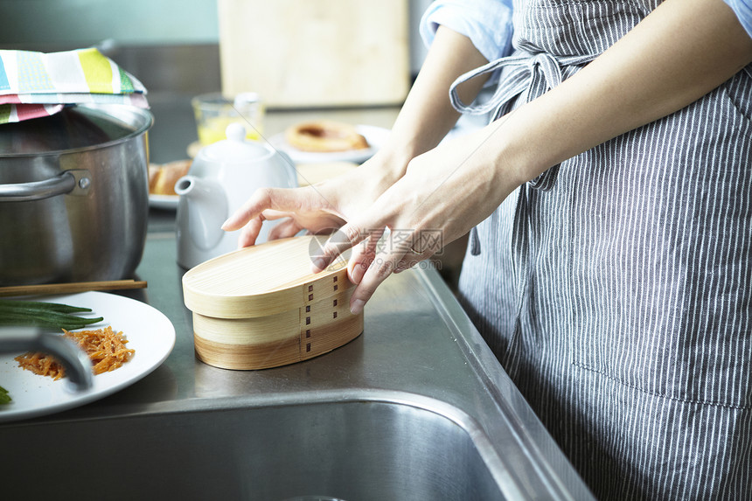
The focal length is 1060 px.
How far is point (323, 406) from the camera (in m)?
0.985
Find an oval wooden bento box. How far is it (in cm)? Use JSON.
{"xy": [268, 306], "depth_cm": 99.5}
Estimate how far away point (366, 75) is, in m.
2.320
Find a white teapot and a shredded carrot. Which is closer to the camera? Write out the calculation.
White teapot: at (224, 193), depth ≈ 118.4 cm
Shredded carrot: at (91, 344), depth ≈ 101.8 cm
Comparison: 101.8 < 118.4
Closer: shredded carrot
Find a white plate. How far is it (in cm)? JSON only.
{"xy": [337, 156], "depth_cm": 169.6}
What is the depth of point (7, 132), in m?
1.109
